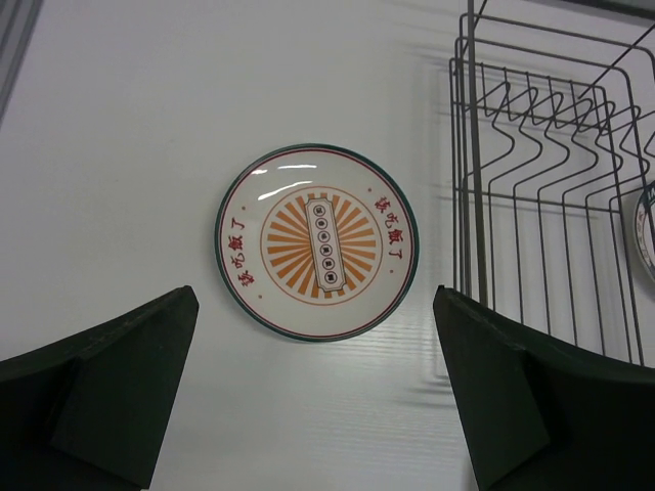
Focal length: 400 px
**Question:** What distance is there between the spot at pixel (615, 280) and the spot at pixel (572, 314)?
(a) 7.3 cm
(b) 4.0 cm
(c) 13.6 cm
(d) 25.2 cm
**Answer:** (a)

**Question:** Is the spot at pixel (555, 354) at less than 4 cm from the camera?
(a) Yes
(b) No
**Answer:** (b)

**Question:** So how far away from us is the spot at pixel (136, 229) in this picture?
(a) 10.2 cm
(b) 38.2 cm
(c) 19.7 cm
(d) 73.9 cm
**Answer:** (b)

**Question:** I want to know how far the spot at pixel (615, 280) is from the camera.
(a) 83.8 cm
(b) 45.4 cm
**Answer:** (b)

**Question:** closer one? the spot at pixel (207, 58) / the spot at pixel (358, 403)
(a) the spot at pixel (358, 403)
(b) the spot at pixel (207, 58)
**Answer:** (a)

